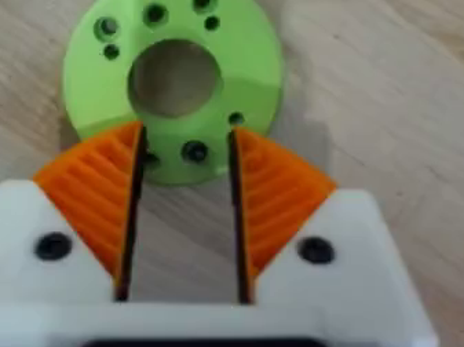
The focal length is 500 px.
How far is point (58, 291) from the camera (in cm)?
12.5
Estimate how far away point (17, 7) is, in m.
0.205
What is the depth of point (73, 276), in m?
0.130
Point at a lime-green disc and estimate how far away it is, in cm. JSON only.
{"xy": [170, 4], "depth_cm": 18.8}
